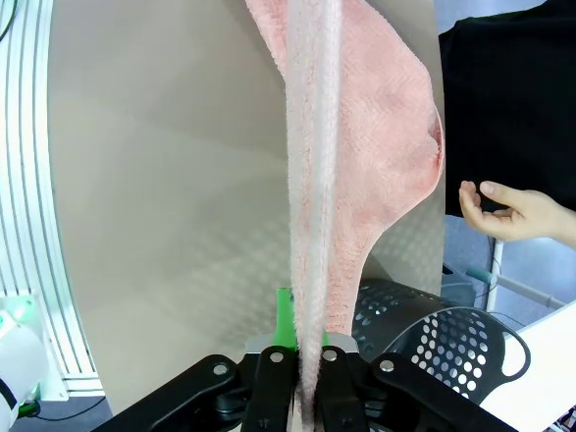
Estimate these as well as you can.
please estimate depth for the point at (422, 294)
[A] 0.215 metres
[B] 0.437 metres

B

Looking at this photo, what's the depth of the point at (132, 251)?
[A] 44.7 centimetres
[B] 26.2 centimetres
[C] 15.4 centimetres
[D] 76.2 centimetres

A

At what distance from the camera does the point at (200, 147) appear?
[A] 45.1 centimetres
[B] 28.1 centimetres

A

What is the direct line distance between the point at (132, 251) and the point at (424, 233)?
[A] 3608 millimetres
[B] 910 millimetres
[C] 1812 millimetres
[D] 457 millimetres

D

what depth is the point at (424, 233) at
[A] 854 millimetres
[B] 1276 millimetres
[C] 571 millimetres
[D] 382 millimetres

C

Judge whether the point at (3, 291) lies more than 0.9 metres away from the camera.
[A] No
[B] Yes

A

